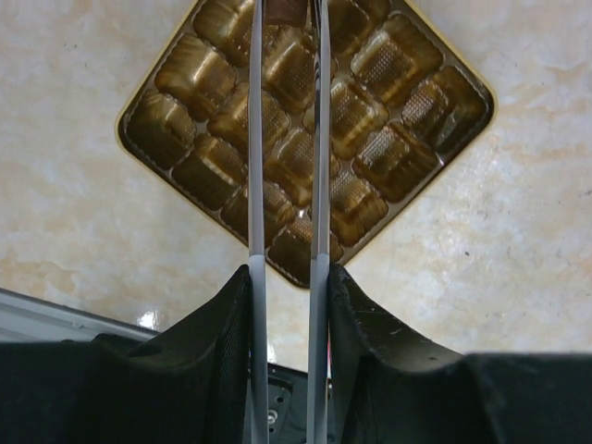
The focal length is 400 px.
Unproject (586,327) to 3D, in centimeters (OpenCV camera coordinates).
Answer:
(24.9, 9.1, 34.2)

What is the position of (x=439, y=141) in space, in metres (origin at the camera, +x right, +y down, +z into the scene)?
(0.096, -0.053, 0.267)

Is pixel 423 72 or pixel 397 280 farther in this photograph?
pixel 397 280

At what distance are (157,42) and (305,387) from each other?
32.7 centimetres

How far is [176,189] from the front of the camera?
266 mm

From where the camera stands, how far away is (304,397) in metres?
0.387

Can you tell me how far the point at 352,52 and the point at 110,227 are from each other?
9.68 inches

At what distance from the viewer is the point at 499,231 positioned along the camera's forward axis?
12.57 inches

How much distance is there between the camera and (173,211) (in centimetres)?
33.7

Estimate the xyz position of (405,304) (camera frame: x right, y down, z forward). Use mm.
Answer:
(95, 72, 348)

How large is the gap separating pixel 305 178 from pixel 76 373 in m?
0.274

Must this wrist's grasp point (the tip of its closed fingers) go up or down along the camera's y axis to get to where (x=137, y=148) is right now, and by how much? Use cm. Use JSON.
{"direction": "up", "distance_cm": 6.8}

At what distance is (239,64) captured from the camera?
11.19 inches

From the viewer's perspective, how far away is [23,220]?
1.154ft

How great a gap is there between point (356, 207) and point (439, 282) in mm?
108

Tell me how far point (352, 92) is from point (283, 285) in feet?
0.556

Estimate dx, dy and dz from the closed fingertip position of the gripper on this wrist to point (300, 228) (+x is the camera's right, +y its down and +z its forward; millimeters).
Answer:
(5, -15, 150)

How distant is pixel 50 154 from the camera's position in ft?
1.077

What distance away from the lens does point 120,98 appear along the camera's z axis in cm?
30.7

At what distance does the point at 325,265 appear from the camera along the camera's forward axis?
0.446 ft

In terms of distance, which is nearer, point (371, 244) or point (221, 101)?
point (221, 101)

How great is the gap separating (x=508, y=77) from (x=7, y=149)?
0.397 m

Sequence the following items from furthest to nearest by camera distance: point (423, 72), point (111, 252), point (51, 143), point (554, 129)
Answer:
point (111, 252), point (51, 143), point (554, 129), point (423, 72)

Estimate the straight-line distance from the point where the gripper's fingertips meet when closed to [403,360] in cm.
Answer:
8.7

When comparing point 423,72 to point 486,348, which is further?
point 486,348

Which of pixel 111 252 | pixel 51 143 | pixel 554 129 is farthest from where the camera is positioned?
pixel 111 252

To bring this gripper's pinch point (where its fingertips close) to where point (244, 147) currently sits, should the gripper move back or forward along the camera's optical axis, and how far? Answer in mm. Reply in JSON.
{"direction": "forward", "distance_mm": 142}
